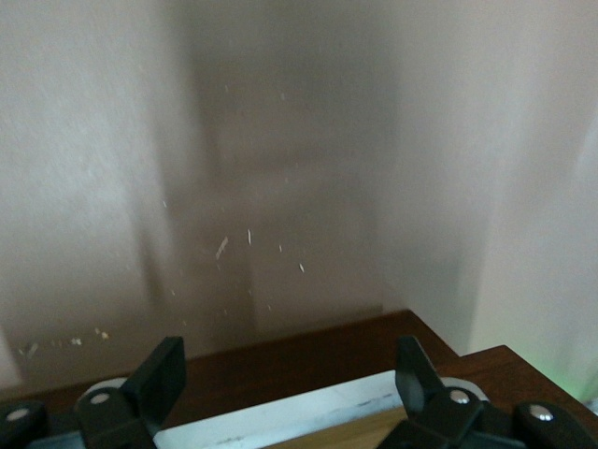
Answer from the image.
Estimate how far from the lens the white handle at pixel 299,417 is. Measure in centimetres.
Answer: 20.8 centimetres
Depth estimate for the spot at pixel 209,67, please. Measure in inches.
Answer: 8.7 inches
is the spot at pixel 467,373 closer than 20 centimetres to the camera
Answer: no
